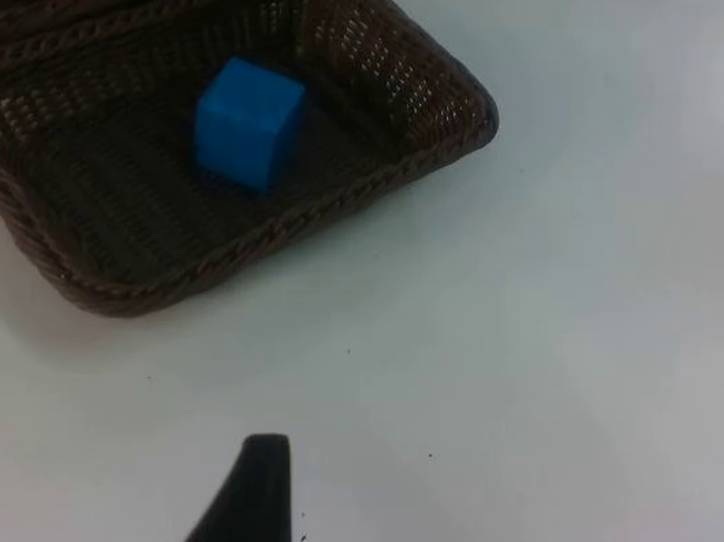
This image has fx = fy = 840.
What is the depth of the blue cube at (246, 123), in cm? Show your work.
Actual span ≈ 6.8 cm
Edge pixels: (225, 176), (268, 70)
Span in the image = √((268 − 225)² + (176 − 70)²) = 114 px
Depth = focal length × actual span / span in the image = 840 × 6.8 / 114 = 50.1 cm
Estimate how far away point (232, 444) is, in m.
0.426
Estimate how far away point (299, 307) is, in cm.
48.2
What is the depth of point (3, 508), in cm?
39.0
